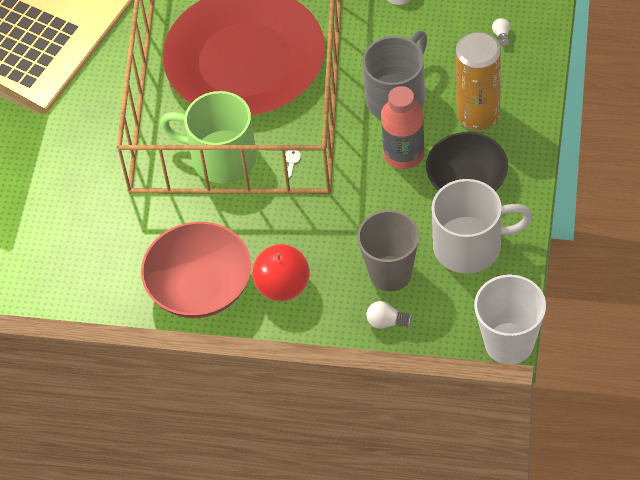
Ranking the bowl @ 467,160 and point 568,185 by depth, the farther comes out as point 568,185.
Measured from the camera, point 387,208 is 2.53m away.
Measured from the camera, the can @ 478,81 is 2.50m away.
